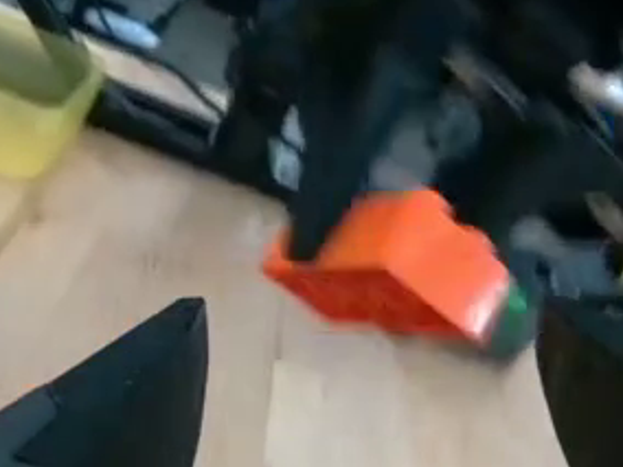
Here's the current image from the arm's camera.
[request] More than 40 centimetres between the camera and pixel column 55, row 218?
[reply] Yes.
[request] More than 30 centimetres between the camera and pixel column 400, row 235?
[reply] No.
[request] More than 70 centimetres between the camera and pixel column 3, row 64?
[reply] No.
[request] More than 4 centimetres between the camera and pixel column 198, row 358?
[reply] Yes.
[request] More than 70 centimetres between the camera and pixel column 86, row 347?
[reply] No.
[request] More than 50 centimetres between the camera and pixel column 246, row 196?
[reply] Yes.
